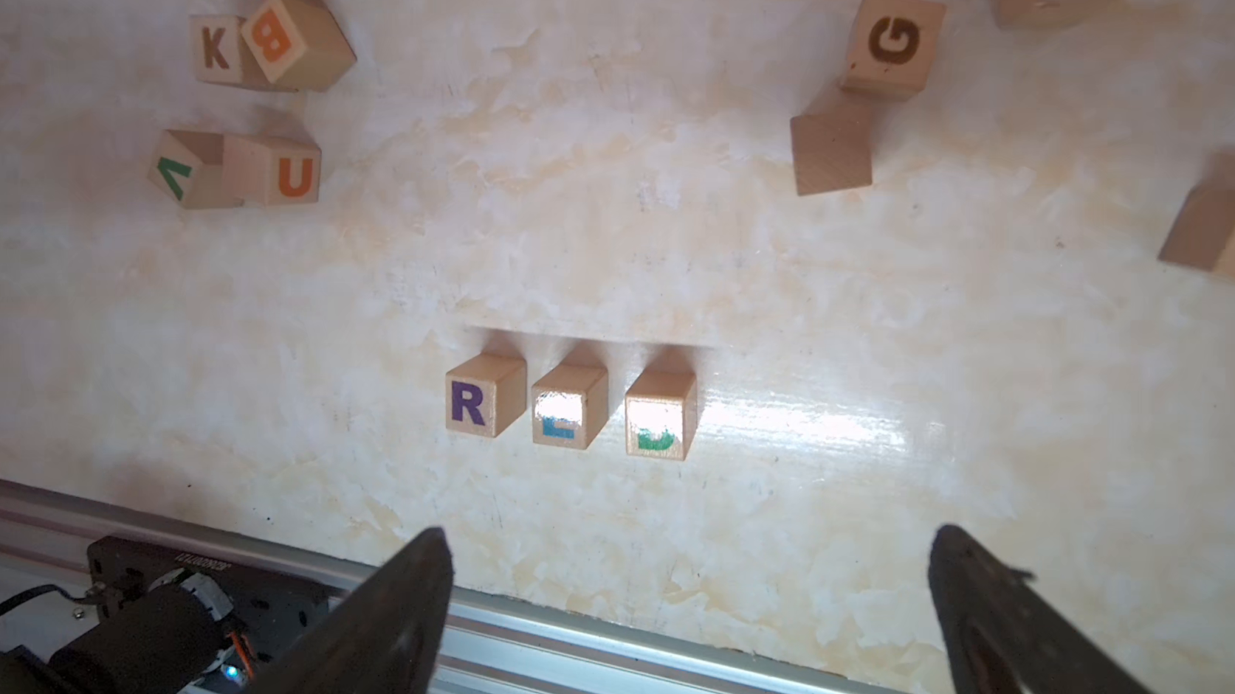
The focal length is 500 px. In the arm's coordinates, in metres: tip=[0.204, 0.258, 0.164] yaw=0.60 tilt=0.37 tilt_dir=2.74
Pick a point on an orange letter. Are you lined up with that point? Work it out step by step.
Orange letter: pixel (271, 37)
Going straight down, the gripper lands at: (751, 338)
Error right in the picture ≈ -0.232 m
Error up in the picture ≈ 0.134 m
Picture right, in the arm's axes = (cos(yaw), sin(yaw)) = (cos(0.60), sin(0.60)) = (0.825, 0.565)
Picture up, in the arm's axes = (-sin(yaw), cos(yaw)) = (-0.565, 0.825)
Move = error right · picture right + error up · picture up = -0.232 · (0.825, 0.565) + 0.134 · (-0.565, 0.825) = (-0.267, -0.021) m
New position = tip + move = (0.204, 0.258) + (-0.267, -0.021) = (-0.063, 0.237) m
Distance to move = √((-0.267)² + (-0.021)²) = 0.268 m
Lined up (within 0.02 m)? 0.268 ≥ 0.02, so no
